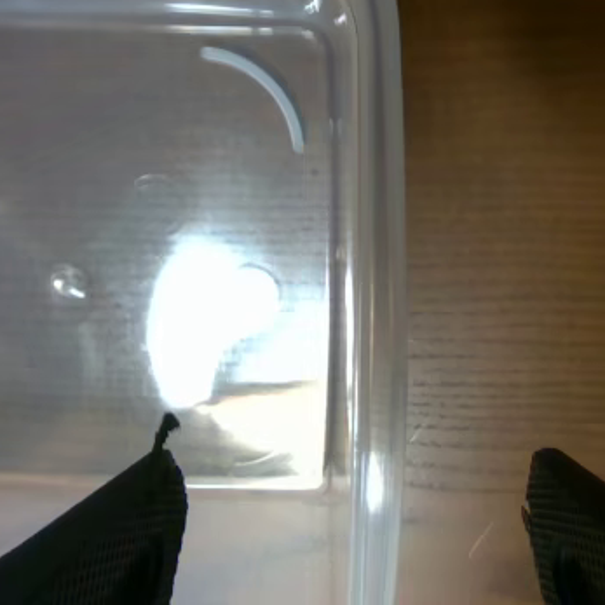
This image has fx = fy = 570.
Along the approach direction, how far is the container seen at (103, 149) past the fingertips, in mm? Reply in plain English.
Around 100 millimeters to go.
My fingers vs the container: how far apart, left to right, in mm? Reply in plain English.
Close to 76 millimeters to the left.
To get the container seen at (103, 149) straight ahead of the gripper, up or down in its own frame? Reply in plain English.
It's up.
